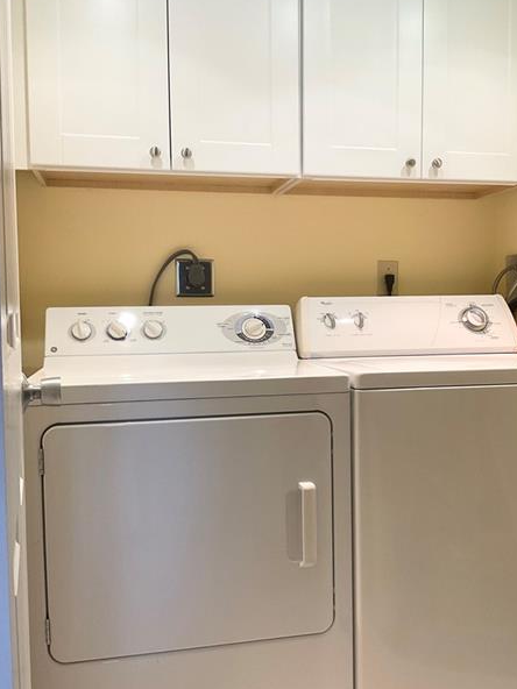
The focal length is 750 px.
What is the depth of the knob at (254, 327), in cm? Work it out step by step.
Edge pixels: (240, 329), (271, 329)
Physical span ≈ 8.1 cm
Apparent span = 271 − 240 = 31 px
Depth = focal length × physical span ÷ apparent span = 750 × 8.1 ÷ 31 = 196.0 cm
